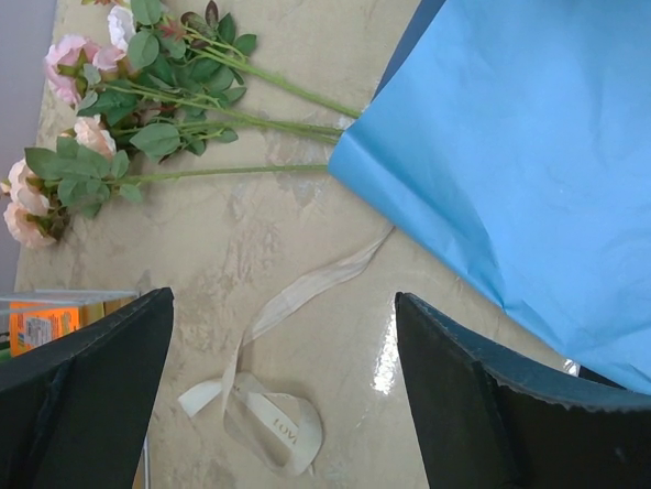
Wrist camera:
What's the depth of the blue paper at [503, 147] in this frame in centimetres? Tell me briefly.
It's roughly 34.9 cm from the lens.
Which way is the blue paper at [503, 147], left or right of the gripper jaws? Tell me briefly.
My answer: right.
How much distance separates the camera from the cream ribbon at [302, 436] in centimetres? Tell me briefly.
42.9 cm or so.
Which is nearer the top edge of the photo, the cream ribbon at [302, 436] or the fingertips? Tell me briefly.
The fingertips are closer to the top edge than the cream ribbon at [302, 436].
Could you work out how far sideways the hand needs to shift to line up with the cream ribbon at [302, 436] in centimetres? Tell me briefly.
It's 0.5 cm right.
